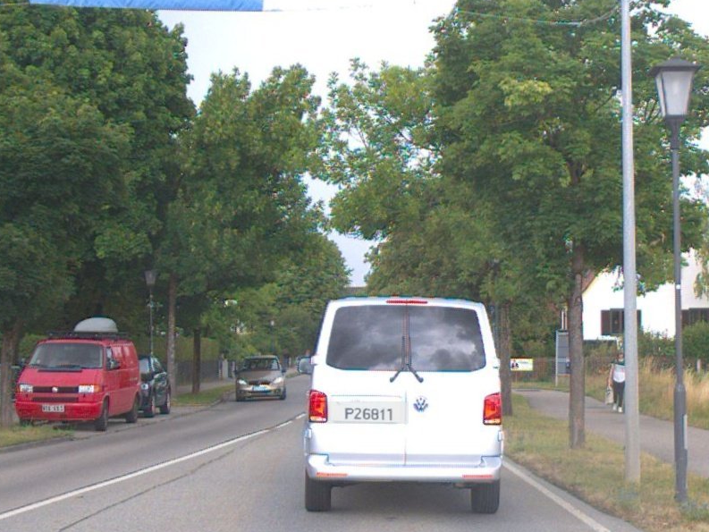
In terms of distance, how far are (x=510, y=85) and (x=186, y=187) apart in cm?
2919

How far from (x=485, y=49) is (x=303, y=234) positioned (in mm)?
26155

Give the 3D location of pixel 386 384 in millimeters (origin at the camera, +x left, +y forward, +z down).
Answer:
(-287, 12734, 996)

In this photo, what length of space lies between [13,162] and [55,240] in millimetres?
2012

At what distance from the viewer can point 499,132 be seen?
73.6 ft

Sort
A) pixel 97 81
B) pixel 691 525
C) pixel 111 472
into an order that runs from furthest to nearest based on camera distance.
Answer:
1. pixel 97 81
2. pixel 111 472
3. pixel 691 525

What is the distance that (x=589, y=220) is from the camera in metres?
20.7

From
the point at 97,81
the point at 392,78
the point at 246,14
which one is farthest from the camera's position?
the point at 97,81

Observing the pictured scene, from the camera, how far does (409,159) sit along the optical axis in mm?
32944

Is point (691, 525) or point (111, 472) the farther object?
point (111, 472)

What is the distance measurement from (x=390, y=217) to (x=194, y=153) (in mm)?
13132

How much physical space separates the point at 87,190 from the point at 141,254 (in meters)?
18.5

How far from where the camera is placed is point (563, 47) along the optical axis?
2028 cm

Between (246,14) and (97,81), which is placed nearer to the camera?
(246,14)

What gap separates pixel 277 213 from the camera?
48598 millimetres

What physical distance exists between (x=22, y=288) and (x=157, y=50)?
818 inches

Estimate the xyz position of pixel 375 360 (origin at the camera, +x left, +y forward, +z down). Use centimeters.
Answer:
(-19, 1280, 80)

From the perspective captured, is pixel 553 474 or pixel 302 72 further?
pixel 302 72

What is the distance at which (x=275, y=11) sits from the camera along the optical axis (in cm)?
1692

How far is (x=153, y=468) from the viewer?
19.2 m

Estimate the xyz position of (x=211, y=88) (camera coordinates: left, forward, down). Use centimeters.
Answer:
(474, 4889, -560)

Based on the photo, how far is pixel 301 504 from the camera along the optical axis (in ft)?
46.9

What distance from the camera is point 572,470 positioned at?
59.3ft
